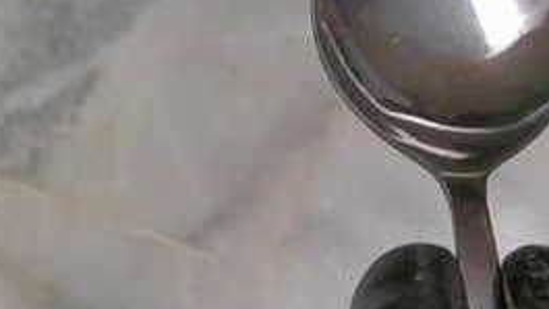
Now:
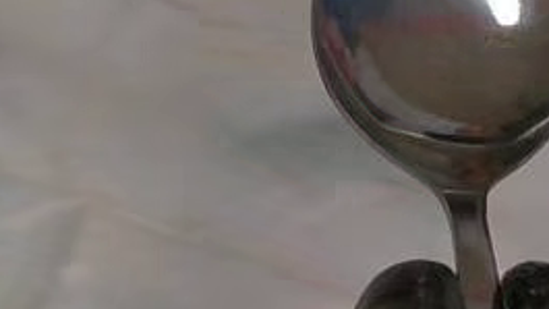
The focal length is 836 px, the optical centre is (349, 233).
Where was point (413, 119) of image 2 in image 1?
moved
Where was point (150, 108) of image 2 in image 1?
out of view
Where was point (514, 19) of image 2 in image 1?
moved
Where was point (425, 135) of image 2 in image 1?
moved
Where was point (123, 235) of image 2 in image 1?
hidden
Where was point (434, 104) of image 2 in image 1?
moved
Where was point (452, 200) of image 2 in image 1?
on the gripper
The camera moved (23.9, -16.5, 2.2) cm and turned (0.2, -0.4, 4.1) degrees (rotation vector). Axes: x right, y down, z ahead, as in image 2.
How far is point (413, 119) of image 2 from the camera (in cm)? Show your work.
Match in image 1: it moved, so can't triangulate
Depth by eye ≈ 11.6 cm
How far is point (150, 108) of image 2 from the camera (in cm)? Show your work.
Match in image 1: out of view, so can't triangulate
Depth by eye ≈ 77.3 cm
